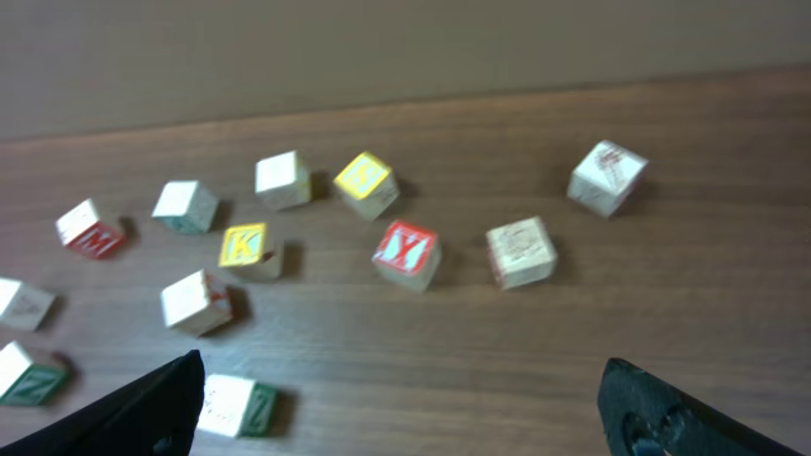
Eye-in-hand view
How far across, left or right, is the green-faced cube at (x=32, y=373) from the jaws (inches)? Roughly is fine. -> 10 in left.
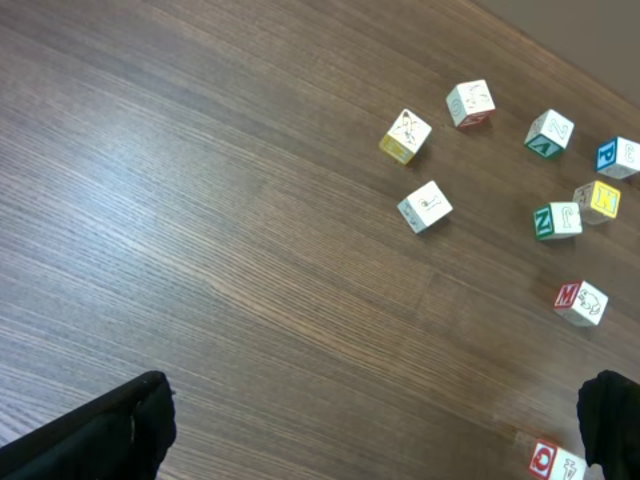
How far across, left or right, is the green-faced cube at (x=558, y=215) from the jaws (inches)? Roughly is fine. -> 6 in right.
